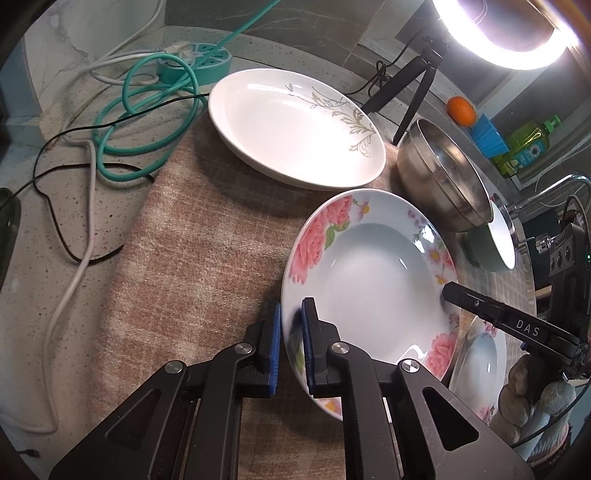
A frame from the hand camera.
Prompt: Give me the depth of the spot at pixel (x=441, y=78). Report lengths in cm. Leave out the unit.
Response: 33.2

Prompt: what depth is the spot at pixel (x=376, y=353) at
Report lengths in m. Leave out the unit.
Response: 0.151

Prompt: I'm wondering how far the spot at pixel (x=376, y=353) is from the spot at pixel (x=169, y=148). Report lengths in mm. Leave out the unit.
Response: 265

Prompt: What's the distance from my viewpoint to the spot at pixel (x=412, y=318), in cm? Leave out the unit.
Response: 16.9

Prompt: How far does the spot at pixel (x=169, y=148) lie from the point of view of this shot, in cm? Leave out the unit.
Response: 19.1

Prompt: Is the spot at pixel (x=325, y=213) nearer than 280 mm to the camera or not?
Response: Yes.

